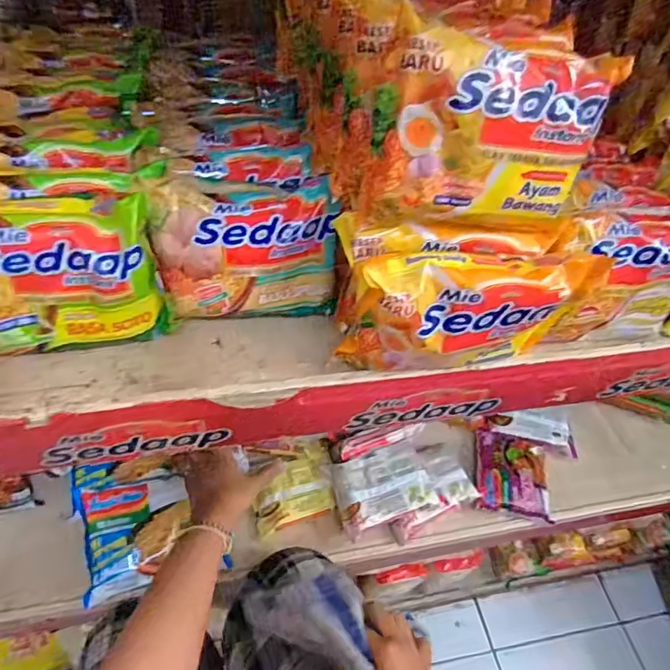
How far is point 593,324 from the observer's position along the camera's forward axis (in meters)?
0.385

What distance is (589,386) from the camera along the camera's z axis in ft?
1.370

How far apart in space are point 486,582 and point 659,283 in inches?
34.71

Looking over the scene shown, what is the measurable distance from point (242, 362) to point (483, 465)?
52.0 centimetres

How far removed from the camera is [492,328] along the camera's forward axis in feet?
1.032

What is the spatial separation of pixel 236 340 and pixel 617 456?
28.76 inches

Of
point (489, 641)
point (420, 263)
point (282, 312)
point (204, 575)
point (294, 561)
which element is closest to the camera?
point (420, 263)

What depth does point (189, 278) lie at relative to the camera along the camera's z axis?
33.8 cm

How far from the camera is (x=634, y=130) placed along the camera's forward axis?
1.426 ft

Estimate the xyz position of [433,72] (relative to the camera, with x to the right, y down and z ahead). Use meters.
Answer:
(0.048, -0.129, 0.254)

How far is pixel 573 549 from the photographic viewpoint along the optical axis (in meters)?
1.048

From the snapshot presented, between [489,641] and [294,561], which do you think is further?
[489,641]

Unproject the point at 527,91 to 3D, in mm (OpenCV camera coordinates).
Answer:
(99, -126, 268)

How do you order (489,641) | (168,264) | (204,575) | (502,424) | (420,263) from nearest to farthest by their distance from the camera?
(420,263) → (168,264) → (204,575) → (502,424) → (489,641)

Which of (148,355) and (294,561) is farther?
(294,561)

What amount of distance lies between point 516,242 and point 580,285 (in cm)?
4.6

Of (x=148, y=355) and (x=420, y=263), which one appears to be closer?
(x=420, y=263)

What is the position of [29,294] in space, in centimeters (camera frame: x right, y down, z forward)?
(-18.8, -2.5, 30.5)

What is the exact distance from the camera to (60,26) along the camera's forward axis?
514mm

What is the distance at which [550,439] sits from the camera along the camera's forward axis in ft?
2.595

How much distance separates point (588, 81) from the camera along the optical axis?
277mm

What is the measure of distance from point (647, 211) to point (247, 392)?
1.000ft

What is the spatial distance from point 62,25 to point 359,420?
0.500 m
